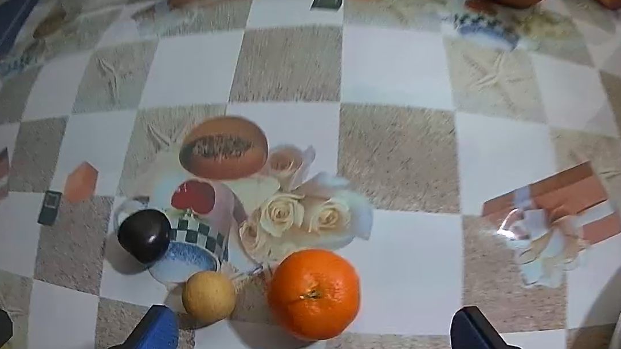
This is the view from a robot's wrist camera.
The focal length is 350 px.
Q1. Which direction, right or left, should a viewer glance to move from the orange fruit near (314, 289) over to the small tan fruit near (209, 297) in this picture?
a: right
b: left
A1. b

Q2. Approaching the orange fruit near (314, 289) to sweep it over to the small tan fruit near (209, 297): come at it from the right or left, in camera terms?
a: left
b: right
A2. b

